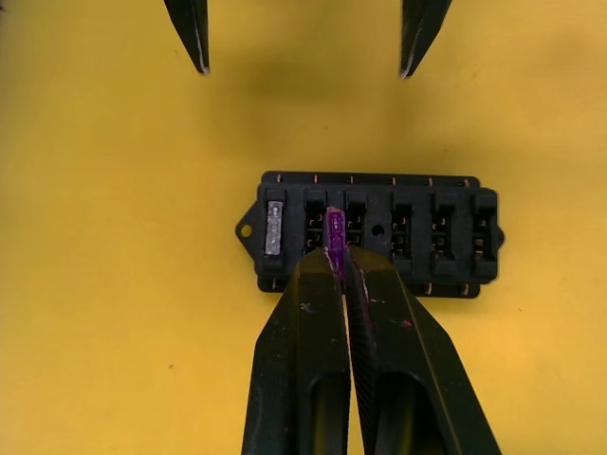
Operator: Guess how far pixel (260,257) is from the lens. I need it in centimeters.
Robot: Approx. 13.4 centimeters
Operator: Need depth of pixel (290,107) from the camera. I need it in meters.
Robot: Approx. 0.164 meters
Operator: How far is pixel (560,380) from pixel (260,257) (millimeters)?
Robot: Approx. 130 millimeters
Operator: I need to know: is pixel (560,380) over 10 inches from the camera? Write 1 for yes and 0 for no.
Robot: 0
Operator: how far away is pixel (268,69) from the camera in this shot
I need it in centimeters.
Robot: Approx. 16.4 centimeters
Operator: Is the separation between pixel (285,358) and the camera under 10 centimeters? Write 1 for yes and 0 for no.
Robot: 1
